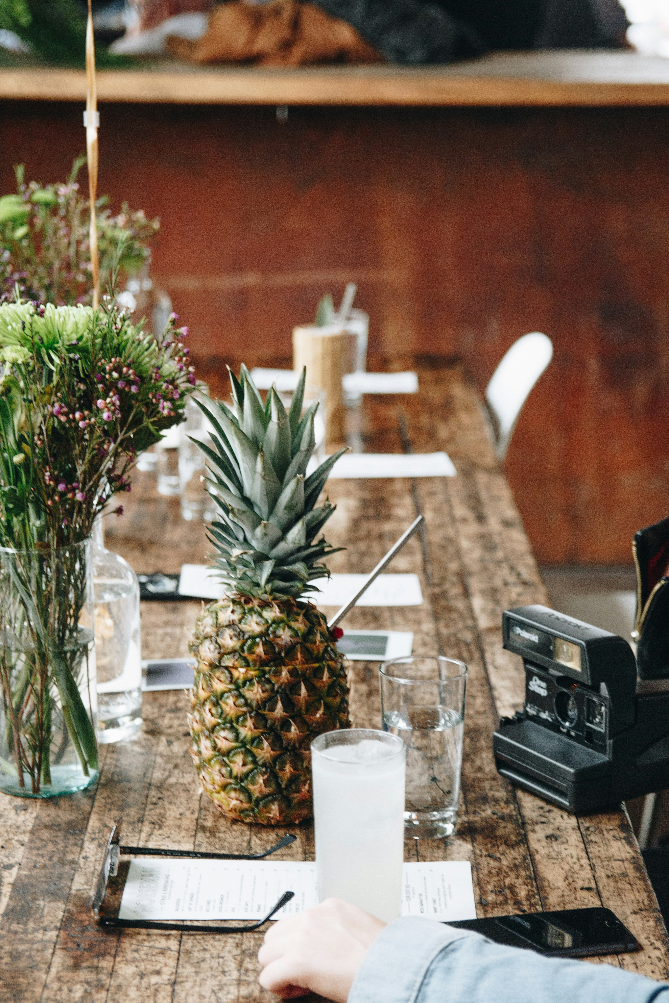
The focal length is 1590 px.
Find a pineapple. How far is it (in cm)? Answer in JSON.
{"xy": [265, 615], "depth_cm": 108.6}
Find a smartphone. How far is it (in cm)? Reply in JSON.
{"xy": [559, 933], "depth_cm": 98.9}
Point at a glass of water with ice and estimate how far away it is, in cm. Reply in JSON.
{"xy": [359, 818], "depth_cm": 98.8}
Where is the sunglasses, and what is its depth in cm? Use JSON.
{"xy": [150, 851], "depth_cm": 106.9}
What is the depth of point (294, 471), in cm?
108.1
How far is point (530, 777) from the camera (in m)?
1.15
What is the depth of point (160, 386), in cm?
109.2
